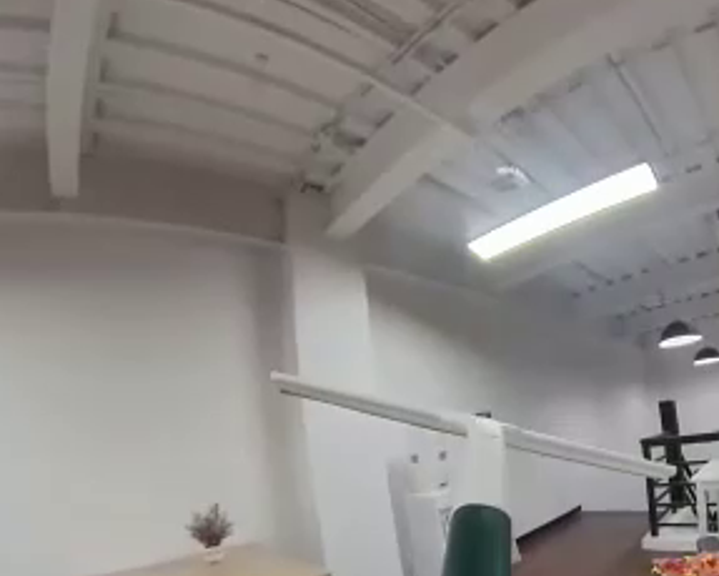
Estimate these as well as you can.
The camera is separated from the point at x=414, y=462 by 232 centimeters.
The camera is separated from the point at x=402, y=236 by 324 centimeters.
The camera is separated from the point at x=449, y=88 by 180 centimeters.
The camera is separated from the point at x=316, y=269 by 255 centimeters.
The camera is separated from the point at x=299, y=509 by 211 centimeters.
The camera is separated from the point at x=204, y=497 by 190 centimeters.
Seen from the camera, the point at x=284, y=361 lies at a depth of 243 centimeters.
